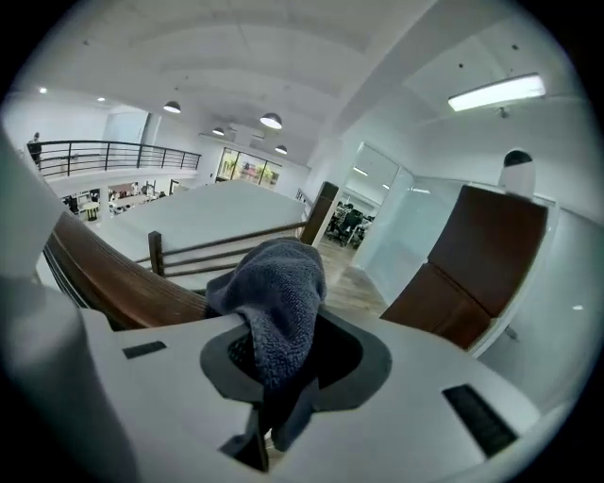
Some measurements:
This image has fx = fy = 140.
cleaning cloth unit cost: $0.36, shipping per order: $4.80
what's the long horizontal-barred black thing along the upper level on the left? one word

Railing

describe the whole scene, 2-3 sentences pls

The fisheye view looks out over a white, open office space with hanging lamps, an upper level with a black railing, and windows at the far end. A dark fuzzy cloth is bunched up in the foreground over the pale gripper hardware. On the right there are glass partitions, a brown panel and a doorway with office chairs visible beyond.

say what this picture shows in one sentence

A fisheye wrist-camera view of a bunched dark blue-grey cloth at the gripper, with a bright white office interior behind it.

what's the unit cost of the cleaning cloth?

The cleaning cloth costs $0.36 per unit.

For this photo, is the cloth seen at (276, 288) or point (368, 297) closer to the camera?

The cloth seen at (276, 288) is in front.

